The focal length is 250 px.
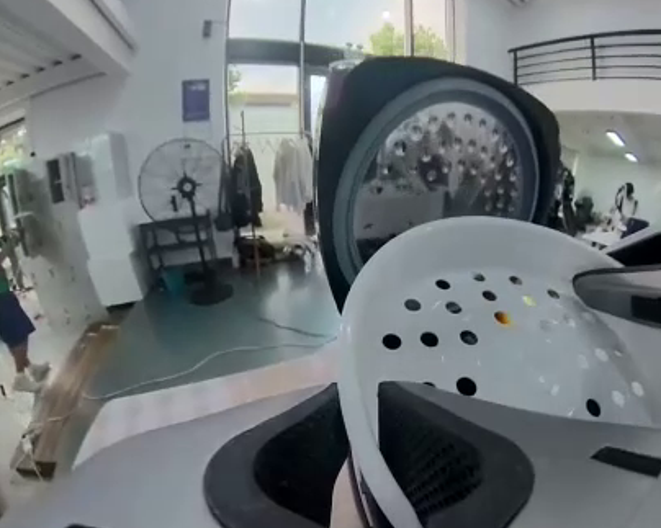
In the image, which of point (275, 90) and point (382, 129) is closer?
point (382, 129)

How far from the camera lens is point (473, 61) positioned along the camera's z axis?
2946mm

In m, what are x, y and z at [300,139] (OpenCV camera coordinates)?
(-0.357, -1.388, 2.609)

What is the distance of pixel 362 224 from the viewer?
19.1 centimetres

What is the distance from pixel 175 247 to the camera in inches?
98.81

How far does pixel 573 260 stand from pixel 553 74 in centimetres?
517.7

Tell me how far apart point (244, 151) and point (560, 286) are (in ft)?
8.80

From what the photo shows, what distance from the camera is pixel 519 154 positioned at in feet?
0.62

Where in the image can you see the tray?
(516,322)

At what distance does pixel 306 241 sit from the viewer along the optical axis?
2.94m

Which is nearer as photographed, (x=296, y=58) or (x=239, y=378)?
(x=239, y=378)

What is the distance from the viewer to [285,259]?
9.665 feet

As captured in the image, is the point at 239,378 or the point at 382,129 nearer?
the point at 382,129

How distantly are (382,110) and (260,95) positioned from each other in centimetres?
323.7

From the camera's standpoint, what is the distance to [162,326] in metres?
1.82

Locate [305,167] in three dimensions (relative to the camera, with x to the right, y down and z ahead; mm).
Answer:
(-286, -1045, 2594)

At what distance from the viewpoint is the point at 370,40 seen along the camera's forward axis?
2707 millimetres

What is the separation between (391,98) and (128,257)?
2.76 metres
